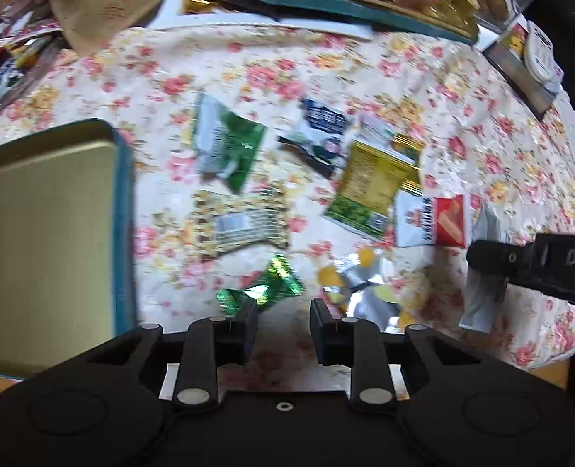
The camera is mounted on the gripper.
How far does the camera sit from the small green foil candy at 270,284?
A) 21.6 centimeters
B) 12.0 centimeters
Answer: A) 21.6 centimeters
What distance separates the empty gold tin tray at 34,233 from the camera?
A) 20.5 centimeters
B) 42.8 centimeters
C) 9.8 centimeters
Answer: A) 20.5 centimeters
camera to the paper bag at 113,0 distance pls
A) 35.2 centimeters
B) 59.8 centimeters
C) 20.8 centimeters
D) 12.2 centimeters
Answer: C) 20.8 centimeters
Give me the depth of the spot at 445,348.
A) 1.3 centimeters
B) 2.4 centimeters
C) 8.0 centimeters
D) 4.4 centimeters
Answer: C) 8.0 centimeters
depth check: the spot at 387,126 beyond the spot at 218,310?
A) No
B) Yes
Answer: B) Yes
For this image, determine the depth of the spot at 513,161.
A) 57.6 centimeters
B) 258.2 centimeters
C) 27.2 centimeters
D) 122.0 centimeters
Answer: C) 27.2 centimeters
